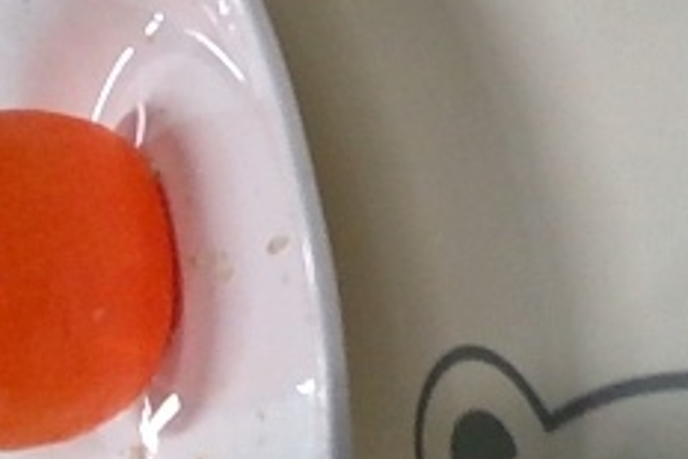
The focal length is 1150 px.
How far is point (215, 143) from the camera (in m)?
0.236
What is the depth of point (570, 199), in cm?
16.0
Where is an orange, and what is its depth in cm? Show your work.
Location: (22, 253)
Edge pixels: (22, 111), (22, 445)
Size in pixels = 445 - 111 = 334 px
Actual size: about 7.0 cm
Depth = focal length * actual size / size in pixels = 1150 * 7.0 / 334 = 24.1 cm
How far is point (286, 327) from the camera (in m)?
0.216
